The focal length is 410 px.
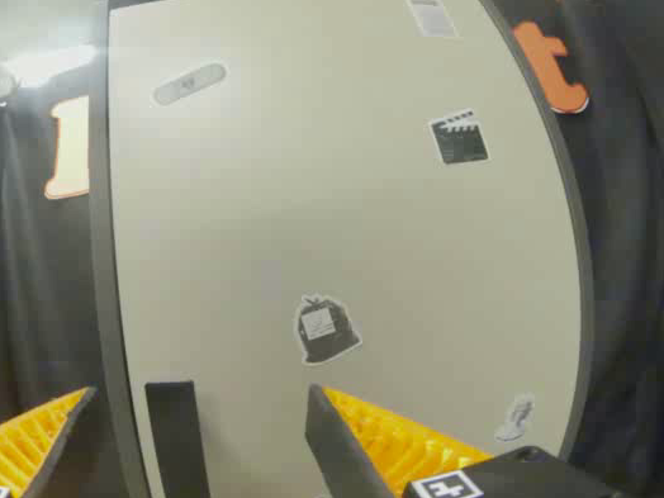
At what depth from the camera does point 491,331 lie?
0.270 metres

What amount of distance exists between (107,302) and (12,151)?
35.40 inches

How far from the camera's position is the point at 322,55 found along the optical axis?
288 millimetres

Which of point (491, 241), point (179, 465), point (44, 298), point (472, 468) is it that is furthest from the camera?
point (44, 298)

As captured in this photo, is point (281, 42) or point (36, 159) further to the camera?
point (36, 159)

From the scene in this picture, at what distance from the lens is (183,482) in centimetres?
22.3

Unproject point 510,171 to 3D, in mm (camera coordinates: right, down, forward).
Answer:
(139, -62, 292)

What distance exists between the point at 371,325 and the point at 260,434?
10.5 centimetres

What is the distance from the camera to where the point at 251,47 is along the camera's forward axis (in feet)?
0.920

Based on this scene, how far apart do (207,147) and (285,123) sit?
0.189ft

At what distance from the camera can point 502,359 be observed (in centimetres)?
26.9

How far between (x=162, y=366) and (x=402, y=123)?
0.249 metres

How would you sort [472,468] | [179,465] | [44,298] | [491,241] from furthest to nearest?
[44,298], [491,241], [179,465], [472,468]

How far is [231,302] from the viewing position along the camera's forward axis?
0.815 feet

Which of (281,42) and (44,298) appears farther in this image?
(44,298)

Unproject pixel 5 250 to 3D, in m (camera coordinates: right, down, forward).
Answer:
(-0.723, 0.014, 0.725)

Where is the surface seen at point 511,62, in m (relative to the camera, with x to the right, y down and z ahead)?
(0.177, -0.182, 0.318)

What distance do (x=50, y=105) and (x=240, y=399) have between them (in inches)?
40.99

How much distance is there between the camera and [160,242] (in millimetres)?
247

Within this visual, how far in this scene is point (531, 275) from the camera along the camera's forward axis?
281 millimetres

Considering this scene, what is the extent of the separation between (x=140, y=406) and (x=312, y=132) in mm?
238

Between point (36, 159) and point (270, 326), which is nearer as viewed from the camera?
point (270, 326)

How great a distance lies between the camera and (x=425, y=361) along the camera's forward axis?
260 millimetres
